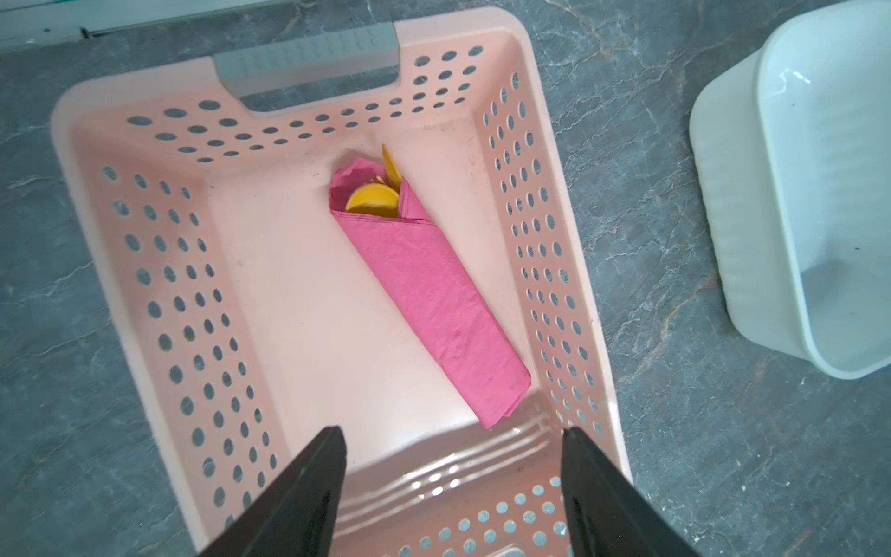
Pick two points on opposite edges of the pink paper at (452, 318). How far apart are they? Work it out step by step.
Physical size: about 19.8 cm
Edges: (347, 166), (514, 408)
Apparent size = sqrt((514 - 347)^2 + (408 - 166)^2) = 294 px
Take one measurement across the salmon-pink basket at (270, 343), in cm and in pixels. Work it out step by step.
Physical size: about 21.2 cm
Edges: (129, 366), (583, 256)
Apparent size = sqrt((583 - 129)^2 + (366 - 256)^2) = 467 px
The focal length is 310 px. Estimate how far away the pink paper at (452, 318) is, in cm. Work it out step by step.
Distance = focal length * physical size / apparent size = 310 * 19.8 / 294 = 20.9 cm
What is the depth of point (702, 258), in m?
0.278
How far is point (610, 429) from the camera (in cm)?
17.6
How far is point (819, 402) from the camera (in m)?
0.308
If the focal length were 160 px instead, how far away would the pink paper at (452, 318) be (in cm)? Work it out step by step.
Distance = focal length * physical size / apparent size = 160 * 19.8 / 294 = 10.8 cm
